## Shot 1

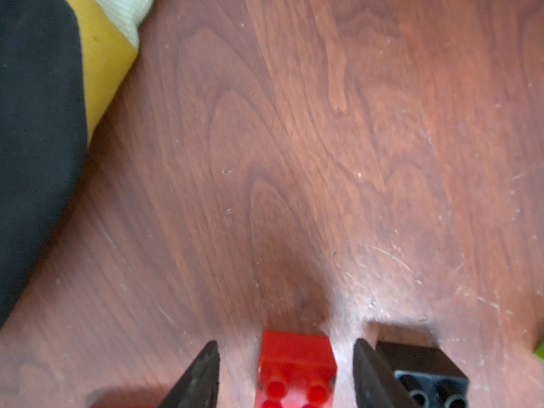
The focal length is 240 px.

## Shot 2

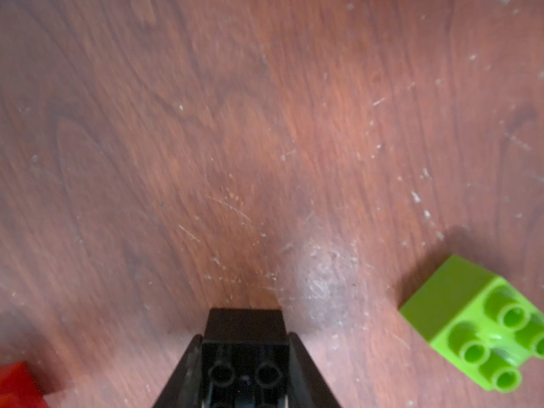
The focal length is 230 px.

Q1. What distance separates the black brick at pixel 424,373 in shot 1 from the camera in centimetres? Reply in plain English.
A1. Close to 9.2 cm.

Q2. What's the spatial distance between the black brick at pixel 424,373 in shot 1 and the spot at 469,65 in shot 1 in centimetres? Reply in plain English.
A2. Looks like 12.3 cm.

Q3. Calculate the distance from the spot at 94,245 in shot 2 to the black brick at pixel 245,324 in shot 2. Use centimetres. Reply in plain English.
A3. They're about 7.1 cm apart.

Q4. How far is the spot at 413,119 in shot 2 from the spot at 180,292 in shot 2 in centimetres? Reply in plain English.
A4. My estimate is 11.3 cm.

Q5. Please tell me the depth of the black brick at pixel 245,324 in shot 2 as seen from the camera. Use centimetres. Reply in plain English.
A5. 8.9 cm, roughly.

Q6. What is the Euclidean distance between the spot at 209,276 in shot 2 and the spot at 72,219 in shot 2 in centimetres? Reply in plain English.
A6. Roughly 6.2 cm in a straight line.

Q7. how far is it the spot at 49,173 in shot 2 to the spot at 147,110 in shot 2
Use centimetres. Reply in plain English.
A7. Somewhere around 4.8 cm.

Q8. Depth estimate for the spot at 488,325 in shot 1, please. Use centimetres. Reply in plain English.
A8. The depth is 10.9 cm.

